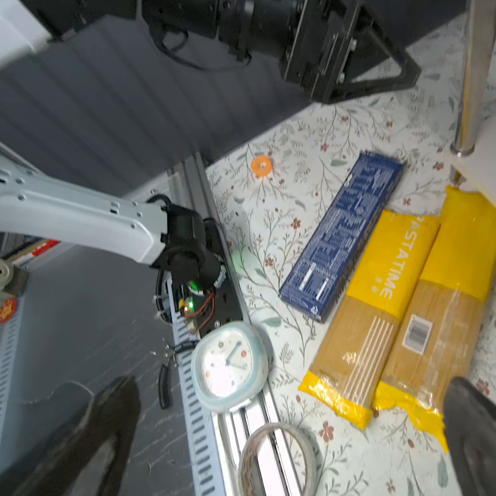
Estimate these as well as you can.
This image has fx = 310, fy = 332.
To reach the dark-blue box seen at (317, 276), does the barcode bag seen at (434, 342) need to go left or right, judging by the image?
left
If the gripper moves 40cm straight forward, do its fingertips overshoot the position level with the dark-blue box seen at (317, 276)?
yes
